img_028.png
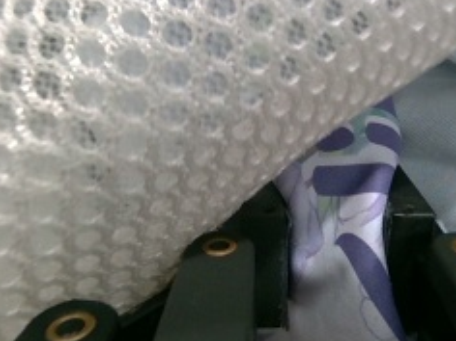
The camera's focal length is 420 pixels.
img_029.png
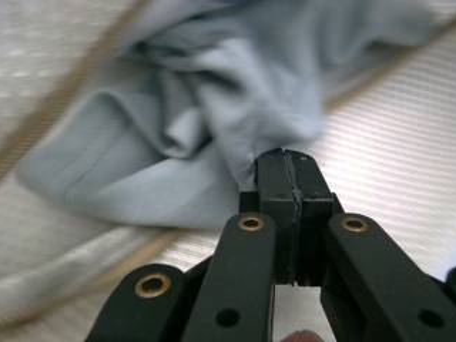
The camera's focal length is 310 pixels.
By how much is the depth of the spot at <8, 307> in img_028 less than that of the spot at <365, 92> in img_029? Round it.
6 cm.
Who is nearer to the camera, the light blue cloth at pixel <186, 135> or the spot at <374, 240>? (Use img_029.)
The spot at <374, 240>.
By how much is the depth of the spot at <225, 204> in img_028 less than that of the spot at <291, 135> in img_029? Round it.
3 cm.
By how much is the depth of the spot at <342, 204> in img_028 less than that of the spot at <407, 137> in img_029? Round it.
5 cm.
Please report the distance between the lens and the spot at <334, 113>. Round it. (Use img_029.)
About 13 cm.
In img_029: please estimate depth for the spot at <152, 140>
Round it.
About 12 cm.
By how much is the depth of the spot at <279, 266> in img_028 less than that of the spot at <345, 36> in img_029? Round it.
5 cm.
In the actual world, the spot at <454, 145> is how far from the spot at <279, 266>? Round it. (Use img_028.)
About 9 cm.
